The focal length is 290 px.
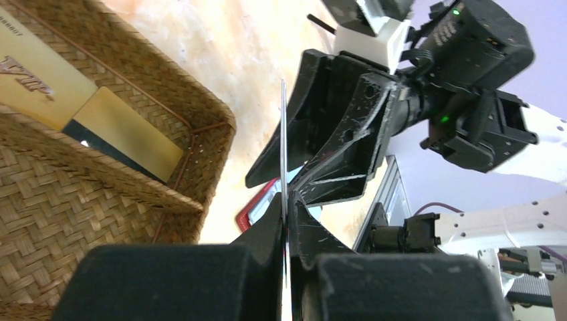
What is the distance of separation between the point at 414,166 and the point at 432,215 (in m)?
0.321

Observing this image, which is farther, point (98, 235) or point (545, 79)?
point (545, 79)

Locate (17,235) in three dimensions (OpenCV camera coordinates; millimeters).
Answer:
(-164, 45, 173)

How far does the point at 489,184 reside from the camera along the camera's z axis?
749 millimetres

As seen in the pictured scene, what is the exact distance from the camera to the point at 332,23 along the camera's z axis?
1.990 feet

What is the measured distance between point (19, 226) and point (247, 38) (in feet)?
0.997

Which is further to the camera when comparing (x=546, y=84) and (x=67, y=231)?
(x=546, y=84)

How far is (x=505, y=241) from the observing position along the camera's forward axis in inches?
17.30

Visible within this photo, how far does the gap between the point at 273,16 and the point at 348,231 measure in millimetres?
393

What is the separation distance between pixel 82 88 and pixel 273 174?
159 mm

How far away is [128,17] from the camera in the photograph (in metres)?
0.249

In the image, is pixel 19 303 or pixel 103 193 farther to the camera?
pixel 103 193

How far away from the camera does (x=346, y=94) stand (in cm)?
22.4

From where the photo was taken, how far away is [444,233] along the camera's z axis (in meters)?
0.504

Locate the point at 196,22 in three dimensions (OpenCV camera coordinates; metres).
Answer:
(-0.099, -0.149, 0.310)

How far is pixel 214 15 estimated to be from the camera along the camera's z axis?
0.334 m

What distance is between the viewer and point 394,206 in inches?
30.66
